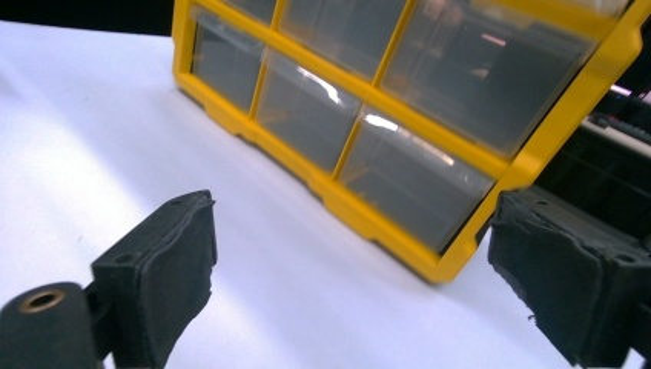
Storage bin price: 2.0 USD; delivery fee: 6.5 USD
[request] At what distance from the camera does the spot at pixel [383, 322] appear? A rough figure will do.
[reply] Roughly 235 millimeters
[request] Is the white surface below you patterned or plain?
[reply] Plain, with no pattern
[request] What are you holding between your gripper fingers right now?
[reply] I'm not holding anything; my fingers are open and the space between them is empty.
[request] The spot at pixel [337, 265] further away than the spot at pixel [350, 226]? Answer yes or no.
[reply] No
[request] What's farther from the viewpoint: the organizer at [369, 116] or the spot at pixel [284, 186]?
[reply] The spot at pixel [284, 186]
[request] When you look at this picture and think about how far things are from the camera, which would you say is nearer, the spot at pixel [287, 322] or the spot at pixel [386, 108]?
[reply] The spot at pixel [287, 322]
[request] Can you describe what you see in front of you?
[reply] A yellow-framed organizer with clear, greyish compartments stands on a white surface, appearing tilted in my view. My two black gripper fingers show at the left and right edges, and the background is dark.
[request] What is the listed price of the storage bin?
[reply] The storage bin is listed at 2.0 USD.
